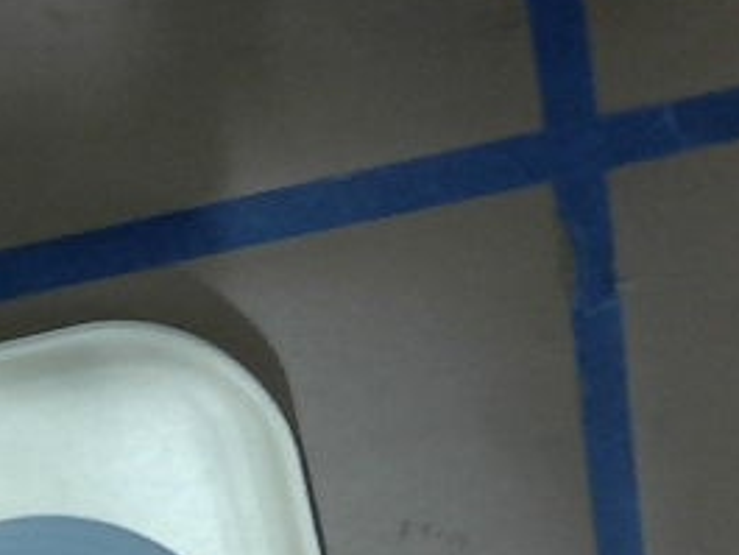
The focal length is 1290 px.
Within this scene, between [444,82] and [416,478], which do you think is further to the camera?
[416,478]

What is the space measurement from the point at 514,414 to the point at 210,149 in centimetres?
8.3

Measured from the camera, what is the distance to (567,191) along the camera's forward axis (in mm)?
255

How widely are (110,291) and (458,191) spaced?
69 millimetres

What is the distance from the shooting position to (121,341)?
0.244m

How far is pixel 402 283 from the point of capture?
255 mm

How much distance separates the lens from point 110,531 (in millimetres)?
194

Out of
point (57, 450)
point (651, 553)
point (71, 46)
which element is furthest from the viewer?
point (651, 553)

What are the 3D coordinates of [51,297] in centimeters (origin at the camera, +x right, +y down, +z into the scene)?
(-6.1, 0.3, 24.5)

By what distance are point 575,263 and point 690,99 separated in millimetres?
36

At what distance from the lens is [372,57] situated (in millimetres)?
240

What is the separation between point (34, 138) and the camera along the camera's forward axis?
0.769 ft

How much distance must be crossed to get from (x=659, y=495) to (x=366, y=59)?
4.40 inches

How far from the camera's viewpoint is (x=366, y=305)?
255 millimetres

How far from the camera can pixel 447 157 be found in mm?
249

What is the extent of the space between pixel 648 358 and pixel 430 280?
4.8 cm

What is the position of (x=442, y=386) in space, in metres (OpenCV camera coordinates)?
(0.014, 0.022, 0.264)

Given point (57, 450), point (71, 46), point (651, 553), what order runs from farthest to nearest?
point (651, 553), point (57, 450), point (71, 46)

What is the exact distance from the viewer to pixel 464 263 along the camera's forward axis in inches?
10.07

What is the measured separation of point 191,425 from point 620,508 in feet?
0.307

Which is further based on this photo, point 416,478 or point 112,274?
point 416,478

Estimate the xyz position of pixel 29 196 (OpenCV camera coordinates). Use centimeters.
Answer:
(-6.3, -1.5, 23.8)

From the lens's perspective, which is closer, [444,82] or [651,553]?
[444,82]
